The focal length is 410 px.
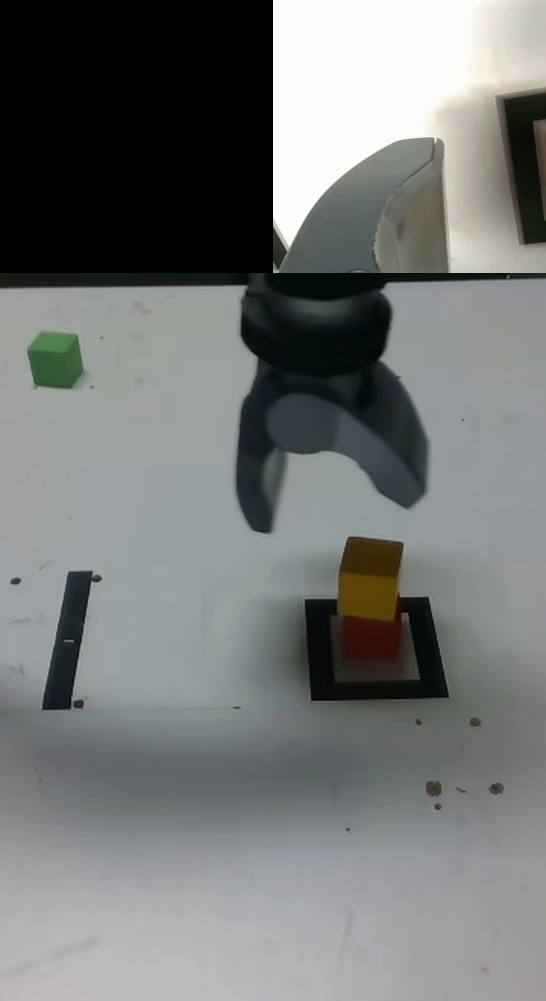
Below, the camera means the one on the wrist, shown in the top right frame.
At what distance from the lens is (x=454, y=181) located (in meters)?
0.249

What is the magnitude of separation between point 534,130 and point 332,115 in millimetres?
116

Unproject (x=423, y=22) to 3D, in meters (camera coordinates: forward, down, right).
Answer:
(0.211, -0.057, 0.007)

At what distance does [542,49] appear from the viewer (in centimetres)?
20.6

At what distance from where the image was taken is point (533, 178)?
23.9cm

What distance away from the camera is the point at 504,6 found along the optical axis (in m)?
0.200

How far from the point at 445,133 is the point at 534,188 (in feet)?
0.213

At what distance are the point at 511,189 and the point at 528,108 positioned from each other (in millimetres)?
54

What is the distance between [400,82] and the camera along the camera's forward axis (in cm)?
22.7

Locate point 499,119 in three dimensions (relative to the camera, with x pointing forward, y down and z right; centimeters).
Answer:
(22.6, -0.9, 5.1)

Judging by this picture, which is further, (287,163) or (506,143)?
(287,163)

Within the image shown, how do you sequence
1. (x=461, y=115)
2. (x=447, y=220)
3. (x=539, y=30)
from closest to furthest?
(x=539, y=30) → (x=461, y=115) → (x=447, y=220)

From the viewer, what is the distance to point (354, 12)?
215 mm

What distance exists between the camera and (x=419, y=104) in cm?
23.1

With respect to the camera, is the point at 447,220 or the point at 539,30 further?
the point at 447,220

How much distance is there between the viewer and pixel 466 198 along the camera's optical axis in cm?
25.3

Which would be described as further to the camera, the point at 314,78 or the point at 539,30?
the point at 314,78

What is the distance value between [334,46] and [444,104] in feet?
0.218

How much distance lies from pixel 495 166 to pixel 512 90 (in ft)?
0.156

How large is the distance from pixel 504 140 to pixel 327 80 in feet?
0.345

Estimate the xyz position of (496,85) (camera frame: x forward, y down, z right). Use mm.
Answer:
(218, -27, 47)

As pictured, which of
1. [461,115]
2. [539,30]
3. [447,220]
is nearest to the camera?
[539,30]

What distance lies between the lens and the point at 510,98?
0.220 metres
